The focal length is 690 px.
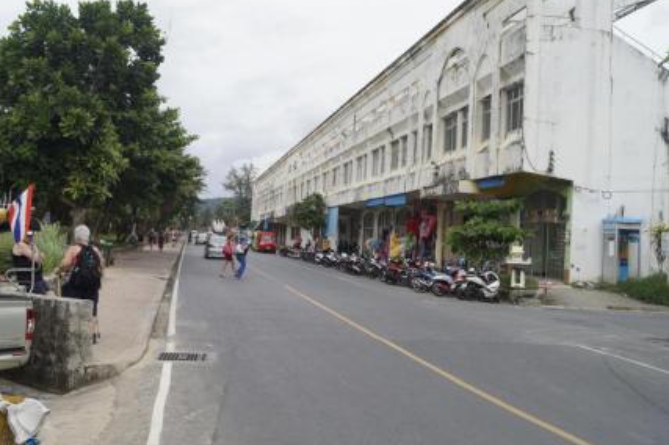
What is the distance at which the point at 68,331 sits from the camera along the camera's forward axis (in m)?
8.08

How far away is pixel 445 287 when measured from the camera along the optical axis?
77.1ft

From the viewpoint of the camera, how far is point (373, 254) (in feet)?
126

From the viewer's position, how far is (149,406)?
23.8 feet

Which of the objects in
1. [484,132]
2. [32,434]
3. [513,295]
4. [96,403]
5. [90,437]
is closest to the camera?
[32,434]

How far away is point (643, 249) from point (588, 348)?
15.5 metres

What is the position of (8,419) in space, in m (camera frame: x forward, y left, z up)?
(4.58, 2.23, -1.35)

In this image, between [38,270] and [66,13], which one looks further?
[66,13]

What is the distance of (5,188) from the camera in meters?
23.1

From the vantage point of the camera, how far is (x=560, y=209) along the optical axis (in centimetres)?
2674

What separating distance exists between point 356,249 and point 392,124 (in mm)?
11417

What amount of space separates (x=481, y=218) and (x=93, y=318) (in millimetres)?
16768

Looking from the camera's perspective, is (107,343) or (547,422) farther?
(107,343)

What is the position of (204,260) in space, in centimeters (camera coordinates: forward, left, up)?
(4190, 799, -235)

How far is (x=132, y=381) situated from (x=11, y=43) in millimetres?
18967

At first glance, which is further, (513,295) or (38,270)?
(513,295)

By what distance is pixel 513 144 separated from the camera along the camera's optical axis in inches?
1034

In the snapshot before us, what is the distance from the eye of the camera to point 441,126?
34504mm

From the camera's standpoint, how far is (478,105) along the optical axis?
30.2 metres

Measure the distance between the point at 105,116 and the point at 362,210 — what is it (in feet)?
107

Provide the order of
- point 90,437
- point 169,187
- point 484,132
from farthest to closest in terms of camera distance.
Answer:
point 169,187 > point 484,132 > point 90,437

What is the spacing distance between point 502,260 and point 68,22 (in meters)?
17.5

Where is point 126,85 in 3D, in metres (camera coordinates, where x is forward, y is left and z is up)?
(25.40, 7.83, 5.16)
